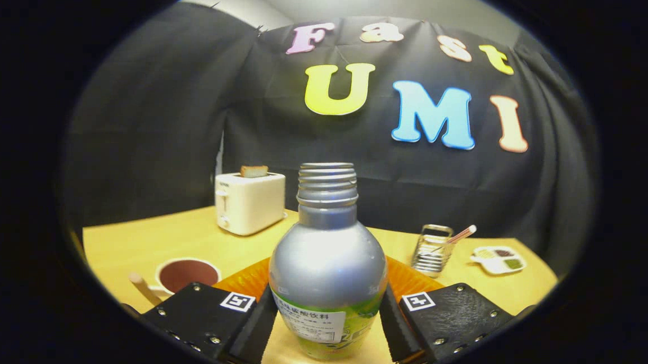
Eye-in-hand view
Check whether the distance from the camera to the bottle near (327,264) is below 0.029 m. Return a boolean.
false
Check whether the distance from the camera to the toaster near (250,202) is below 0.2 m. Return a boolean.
false
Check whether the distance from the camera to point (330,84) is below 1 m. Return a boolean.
true
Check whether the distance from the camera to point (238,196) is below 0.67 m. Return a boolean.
true
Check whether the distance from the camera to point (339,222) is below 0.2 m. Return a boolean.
true
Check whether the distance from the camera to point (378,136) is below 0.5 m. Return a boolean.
false
